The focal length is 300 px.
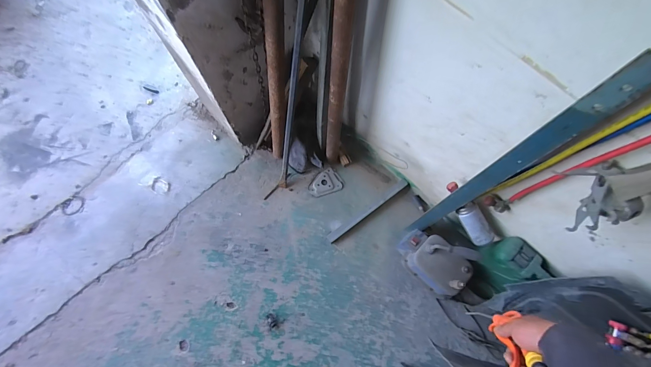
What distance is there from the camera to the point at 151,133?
128.0 cm

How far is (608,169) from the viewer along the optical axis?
1.763 ft

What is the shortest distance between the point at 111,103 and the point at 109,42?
39.0 centimetres

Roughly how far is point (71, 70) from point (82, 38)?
208 millimetres

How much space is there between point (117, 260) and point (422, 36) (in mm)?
1213

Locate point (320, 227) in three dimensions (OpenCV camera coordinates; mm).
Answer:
(-19, 170, 1156)

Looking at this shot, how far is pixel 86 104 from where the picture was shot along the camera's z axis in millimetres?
1349

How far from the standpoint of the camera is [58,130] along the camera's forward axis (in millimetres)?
1312

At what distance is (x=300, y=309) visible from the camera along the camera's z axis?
1.06 metres

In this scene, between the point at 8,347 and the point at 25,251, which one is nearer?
the point at 8,347

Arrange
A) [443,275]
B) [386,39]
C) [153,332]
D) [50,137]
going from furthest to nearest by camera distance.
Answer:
[50,137], [153,332], [443,275], [386,39]

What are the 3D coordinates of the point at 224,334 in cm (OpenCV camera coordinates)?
(-34.5, 51.7, 103.3)

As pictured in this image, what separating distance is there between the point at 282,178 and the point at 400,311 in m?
0.64

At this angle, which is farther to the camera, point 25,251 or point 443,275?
point 25,251

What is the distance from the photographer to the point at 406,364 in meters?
1.02

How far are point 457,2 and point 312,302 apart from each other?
960 millimetres

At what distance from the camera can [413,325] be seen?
1.06 meters

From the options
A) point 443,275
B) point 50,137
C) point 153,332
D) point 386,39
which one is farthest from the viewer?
point 50,137

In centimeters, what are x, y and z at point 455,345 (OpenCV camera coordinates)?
(45.2, 56.2, 104.8)

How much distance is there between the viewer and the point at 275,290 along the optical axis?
1.08 meters

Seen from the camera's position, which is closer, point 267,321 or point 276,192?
point 267,321

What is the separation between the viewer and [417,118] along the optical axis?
0.87 m

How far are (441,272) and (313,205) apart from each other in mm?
511
